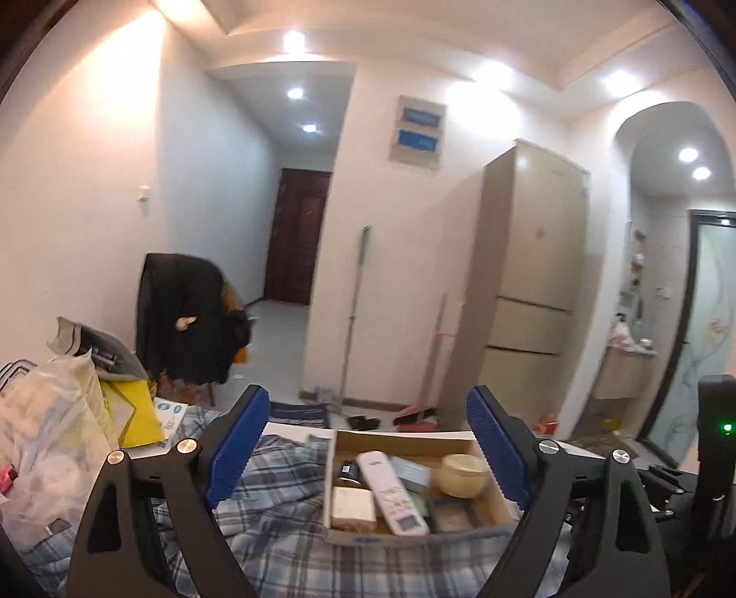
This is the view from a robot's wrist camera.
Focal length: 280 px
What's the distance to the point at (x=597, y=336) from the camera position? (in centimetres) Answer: 136.4 cm
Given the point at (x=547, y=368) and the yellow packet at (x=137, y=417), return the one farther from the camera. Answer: the point at (x=547, y=368)
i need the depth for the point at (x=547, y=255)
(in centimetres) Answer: 119.5 cm
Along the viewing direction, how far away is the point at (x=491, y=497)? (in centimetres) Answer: 31.2 cm
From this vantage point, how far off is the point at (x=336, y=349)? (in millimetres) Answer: 1789 mm
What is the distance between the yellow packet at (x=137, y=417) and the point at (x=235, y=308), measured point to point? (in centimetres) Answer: 111.8 cm
